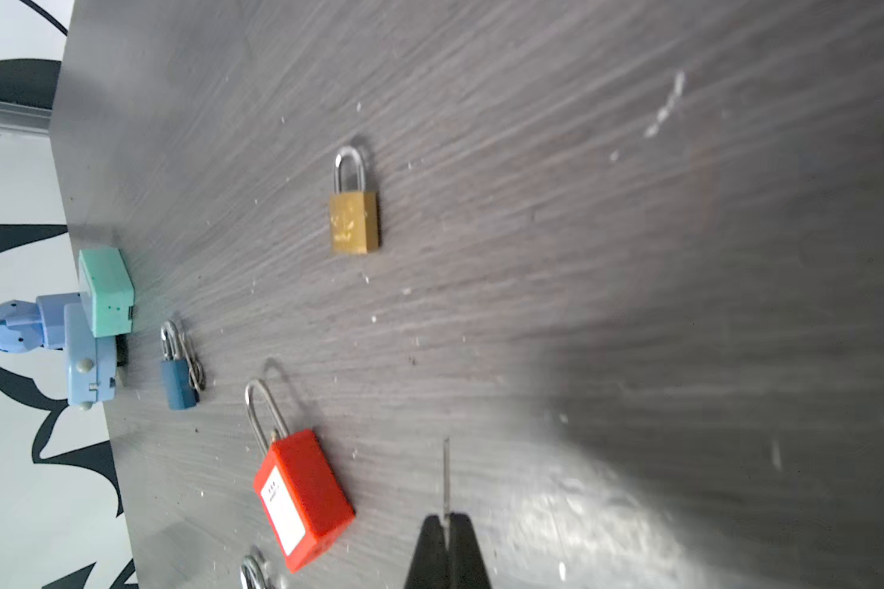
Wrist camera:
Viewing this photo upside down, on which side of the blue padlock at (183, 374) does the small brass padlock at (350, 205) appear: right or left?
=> Left
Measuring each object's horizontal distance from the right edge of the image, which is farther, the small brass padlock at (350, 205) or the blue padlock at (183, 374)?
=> The blue padlock
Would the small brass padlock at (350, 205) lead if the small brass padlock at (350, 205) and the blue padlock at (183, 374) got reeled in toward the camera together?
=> Yes
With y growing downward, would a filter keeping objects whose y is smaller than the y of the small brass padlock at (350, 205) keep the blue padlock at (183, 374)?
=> No
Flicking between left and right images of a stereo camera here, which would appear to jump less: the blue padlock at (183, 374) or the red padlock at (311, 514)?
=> The blue padlock
